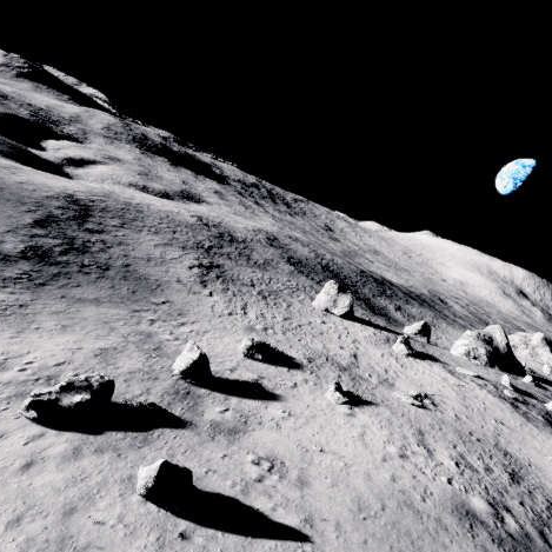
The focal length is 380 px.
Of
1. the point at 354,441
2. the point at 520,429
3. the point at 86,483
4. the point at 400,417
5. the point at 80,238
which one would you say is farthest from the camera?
the point at 80,238

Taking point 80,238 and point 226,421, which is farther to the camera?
point 80,238

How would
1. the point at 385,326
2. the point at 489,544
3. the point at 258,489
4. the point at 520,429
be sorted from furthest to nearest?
the point at 385,326, the point at 520,429, the point at 489,544, the point at 258,489

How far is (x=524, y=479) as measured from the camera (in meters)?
21.0

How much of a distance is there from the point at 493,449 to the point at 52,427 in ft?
84.2

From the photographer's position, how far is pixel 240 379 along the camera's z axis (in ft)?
79.7

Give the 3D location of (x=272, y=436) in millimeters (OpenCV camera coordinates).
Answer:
(-173, 7703, 17260)

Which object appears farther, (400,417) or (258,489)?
(400,417)

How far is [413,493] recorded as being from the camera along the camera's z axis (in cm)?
1527

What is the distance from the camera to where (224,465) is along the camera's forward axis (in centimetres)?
1352

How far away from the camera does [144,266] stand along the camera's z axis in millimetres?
44970

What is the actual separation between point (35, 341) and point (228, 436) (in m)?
13.1

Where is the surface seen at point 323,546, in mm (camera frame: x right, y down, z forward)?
(1399, 8061, 10401)

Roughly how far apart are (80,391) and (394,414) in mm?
19996

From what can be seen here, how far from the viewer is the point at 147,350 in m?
25.3

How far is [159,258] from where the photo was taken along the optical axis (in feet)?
164

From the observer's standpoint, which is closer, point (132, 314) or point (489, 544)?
point (489, 544)

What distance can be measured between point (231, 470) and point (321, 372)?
18214 millimetres

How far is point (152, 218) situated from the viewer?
6576 centimetres

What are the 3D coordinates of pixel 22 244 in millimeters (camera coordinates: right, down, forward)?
(-24106, -2831, 35948)

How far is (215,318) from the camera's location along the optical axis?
3962 cm

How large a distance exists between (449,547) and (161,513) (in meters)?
9.94

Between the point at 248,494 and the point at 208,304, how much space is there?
3176 centimetres
